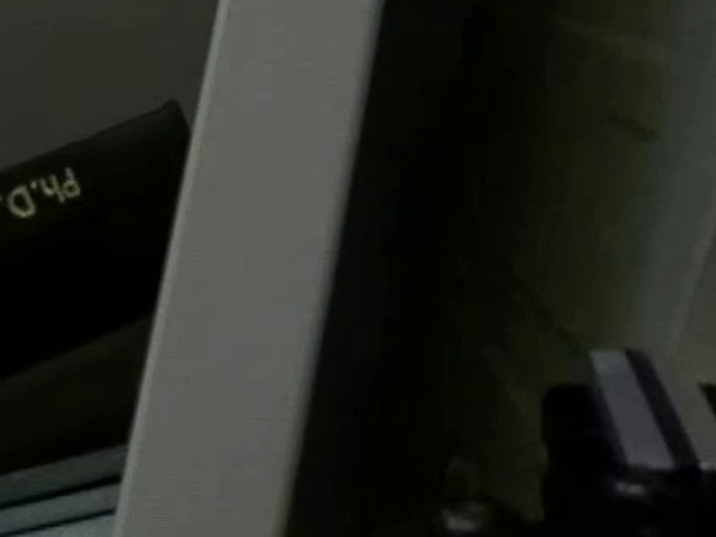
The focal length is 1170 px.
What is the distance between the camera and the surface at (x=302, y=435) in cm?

18.2

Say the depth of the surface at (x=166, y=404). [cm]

17.1

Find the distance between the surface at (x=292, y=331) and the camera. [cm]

17.5

